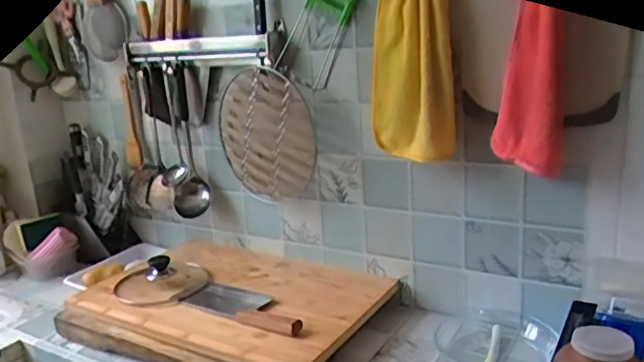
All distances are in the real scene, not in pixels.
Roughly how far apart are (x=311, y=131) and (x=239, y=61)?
0.228 m

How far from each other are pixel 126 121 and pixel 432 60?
33.82 inches

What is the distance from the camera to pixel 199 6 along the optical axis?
1218mm

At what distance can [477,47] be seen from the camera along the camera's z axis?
0.870 m

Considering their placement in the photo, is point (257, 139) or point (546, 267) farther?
point (257, 139)

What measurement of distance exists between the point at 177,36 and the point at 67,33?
40.2 centimetres

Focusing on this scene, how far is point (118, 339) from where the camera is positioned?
1.028m

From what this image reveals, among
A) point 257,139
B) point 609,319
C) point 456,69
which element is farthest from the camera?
point 257,139

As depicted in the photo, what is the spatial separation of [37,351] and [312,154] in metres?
0.642

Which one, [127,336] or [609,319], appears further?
[127,336]

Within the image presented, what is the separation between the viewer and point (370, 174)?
1.113m

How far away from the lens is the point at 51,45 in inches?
57.89

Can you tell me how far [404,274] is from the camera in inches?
44.90

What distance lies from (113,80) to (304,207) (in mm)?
621

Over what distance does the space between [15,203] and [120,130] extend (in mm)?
380

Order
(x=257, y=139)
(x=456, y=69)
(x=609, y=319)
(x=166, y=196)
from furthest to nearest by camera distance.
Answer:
(x=166, y=196), (x=257, y=139), (x=456, y=69), (x=609, y=319)

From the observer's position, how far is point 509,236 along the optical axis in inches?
40.27

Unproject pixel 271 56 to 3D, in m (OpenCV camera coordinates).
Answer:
(-0.098, -0.242, 1.113)

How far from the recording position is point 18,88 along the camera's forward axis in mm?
1427

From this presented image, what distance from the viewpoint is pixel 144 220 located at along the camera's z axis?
4.837ft

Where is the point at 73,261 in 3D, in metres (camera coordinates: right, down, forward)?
(-0.622, 0.201, 1.435)

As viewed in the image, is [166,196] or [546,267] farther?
[166,196]

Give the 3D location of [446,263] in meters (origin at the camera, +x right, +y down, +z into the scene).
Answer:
(0.236, 0.157, 1.089)
